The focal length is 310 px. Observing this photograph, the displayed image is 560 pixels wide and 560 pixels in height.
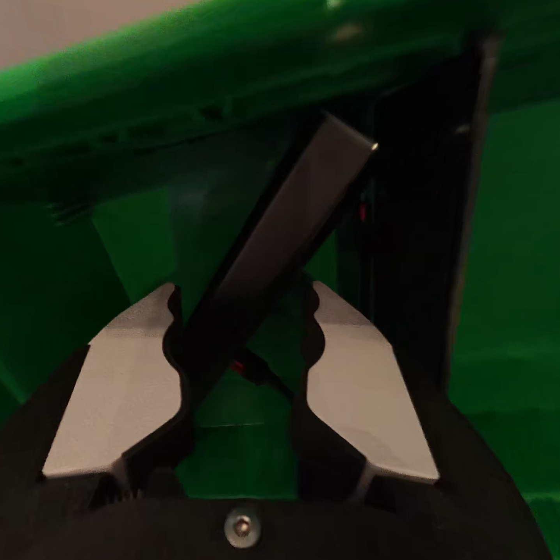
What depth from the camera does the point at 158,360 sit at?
81 mm

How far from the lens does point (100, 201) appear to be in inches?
5.66

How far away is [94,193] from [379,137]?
0.404 feet

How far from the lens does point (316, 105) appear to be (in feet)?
0.325

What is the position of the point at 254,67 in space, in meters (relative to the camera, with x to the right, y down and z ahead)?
(-0.004, -0.031, 0.049)

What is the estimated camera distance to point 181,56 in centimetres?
4.0

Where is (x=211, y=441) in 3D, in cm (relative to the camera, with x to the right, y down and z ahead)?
(-5.0, 11.4, 20.8)

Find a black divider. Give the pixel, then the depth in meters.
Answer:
[415,215], 0.090 meters

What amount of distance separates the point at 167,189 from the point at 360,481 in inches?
5.25

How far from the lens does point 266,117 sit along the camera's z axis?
13.0 cm

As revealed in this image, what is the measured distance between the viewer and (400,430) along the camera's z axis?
0.229ft

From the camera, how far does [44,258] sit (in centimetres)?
11.8

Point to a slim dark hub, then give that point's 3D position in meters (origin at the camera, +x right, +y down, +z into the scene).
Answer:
(289, 223), at (0.002, -0.017, 0.100)

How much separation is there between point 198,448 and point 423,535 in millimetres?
191

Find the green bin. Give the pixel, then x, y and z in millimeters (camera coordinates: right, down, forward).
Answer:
(155, 65), at (-16, -27, 41)

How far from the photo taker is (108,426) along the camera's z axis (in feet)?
0.203

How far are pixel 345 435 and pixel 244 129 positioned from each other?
11.8cm
